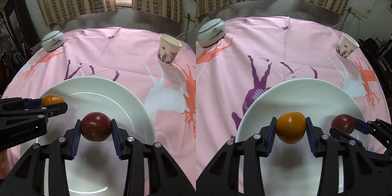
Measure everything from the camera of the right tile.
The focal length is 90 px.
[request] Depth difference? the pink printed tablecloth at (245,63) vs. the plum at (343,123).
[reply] Approximately 7cm
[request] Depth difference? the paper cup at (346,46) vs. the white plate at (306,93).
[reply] Approximately 6cm
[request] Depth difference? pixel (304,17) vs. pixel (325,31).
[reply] Approximately 31cm
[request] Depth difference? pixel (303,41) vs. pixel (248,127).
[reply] Approximately 16cm
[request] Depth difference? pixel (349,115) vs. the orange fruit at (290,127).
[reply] Approximately 3cm
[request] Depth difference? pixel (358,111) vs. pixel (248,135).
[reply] Approximately 5cm
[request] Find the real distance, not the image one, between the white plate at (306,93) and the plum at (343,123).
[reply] Approximately 9cm
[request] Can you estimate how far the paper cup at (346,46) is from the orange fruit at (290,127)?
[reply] Approximately 30cm
